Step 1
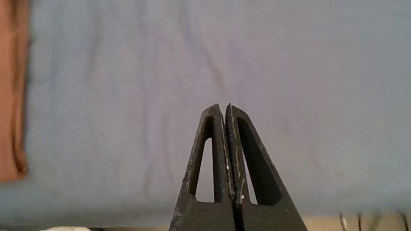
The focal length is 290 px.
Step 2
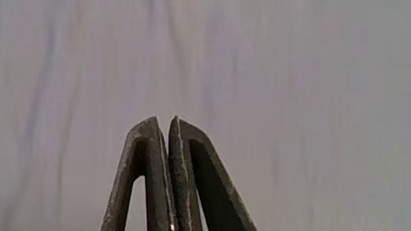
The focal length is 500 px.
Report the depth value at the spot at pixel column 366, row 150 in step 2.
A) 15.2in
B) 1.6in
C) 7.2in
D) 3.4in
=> A
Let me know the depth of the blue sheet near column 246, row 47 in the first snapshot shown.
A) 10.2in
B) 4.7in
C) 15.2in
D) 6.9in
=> C
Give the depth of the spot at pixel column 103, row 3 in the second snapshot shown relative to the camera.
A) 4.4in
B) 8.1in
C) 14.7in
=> C
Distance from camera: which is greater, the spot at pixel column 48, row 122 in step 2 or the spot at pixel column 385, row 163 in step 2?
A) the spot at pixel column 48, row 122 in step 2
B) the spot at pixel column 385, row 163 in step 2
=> B
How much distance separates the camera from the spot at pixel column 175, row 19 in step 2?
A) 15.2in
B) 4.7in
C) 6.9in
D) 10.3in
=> A
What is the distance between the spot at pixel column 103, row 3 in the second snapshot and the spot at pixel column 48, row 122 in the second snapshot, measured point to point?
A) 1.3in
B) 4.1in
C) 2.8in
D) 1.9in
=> B
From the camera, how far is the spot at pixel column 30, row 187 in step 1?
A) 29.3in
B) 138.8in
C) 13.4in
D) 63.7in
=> C
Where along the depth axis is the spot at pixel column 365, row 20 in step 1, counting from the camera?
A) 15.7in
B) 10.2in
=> A
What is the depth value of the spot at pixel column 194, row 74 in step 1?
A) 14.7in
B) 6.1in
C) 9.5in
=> A
